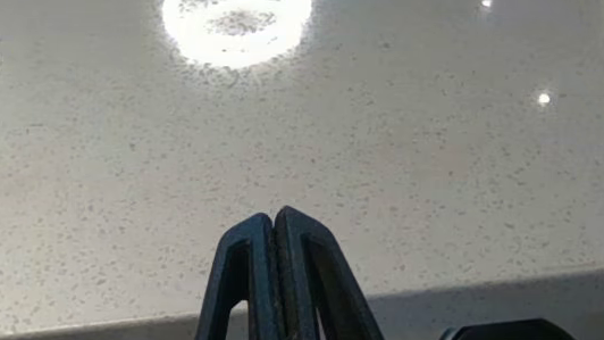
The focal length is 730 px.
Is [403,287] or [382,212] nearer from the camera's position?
[403,287]

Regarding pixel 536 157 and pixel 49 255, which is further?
pixel 536 157

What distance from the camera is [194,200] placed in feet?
1.48

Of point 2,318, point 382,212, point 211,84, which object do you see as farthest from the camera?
point 211,84

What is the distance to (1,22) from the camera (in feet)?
2.04

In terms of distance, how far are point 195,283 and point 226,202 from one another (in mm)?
67

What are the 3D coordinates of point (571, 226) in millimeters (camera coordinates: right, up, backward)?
(152, -34, -433)

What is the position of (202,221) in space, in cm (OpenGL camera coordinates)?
(-6.1, -3.2, -44.0)

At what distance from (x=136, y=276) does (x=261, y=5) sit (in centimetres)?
29.7

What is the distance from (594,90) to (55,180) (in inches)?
14.45

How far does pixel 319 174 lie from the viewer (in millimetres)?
468

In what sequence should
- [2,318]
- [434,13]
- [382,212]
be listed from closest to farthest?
[2,318], [382,212], [434,13]

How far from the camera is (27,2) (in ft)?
2.11

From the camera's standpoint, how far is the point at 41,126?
514 mm

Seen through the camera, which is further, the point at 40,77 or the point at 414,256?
the point at 40,77

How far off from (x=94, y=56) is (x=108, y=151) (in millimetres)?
122

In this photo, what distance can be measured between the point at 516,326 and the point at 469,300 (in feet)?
2.15

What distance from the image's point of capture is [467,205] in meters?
0.45

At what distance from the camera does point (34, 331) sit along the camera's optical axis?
37.9 cm

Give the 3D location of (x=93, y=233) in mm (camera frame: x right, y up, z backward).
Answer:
(-128, -39, -434)

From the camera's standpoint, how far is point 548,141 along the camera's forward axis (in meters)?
0.49

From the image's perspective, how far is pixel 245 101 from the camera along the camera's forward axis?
1.728ft

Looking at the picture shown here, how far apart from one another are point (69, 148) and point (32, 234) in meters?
0.08
